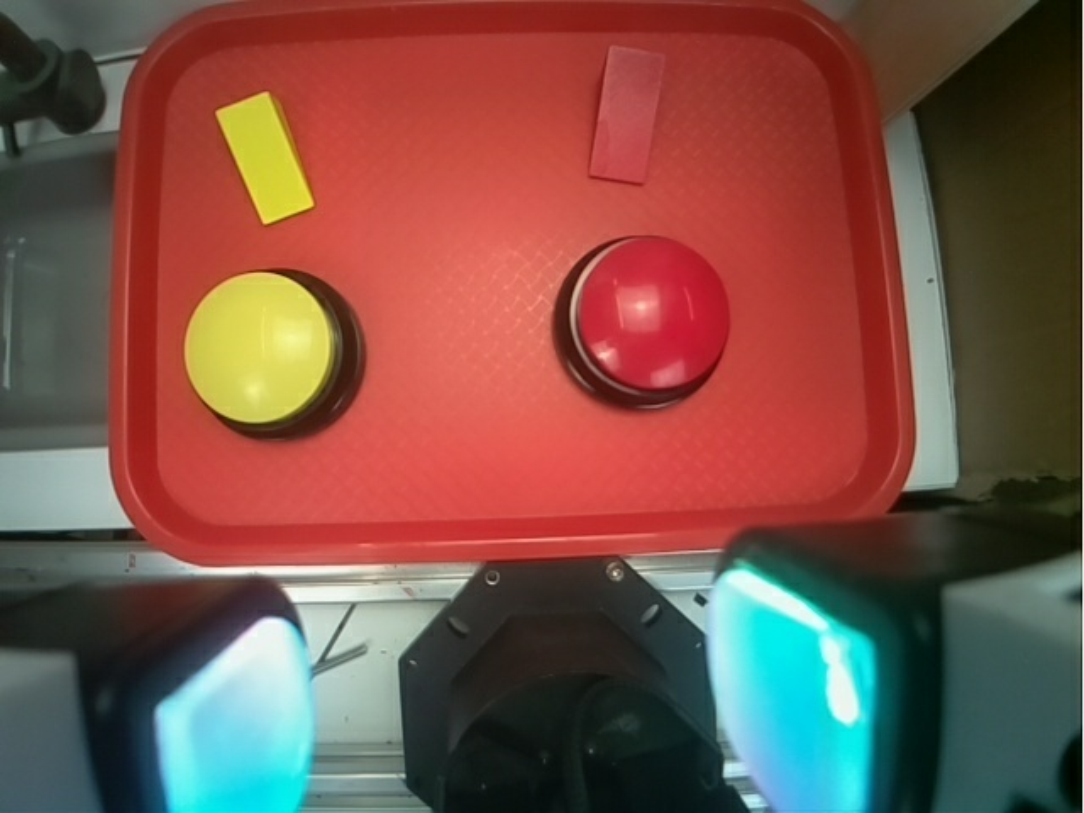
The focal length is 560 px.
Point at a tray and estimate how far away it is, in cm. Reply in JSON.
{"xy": [442, 117], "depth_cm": 30.3}
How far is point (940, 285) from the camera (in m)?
0.31
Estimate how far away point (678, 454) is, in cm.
29.5
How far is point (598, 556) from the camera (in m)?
0.28
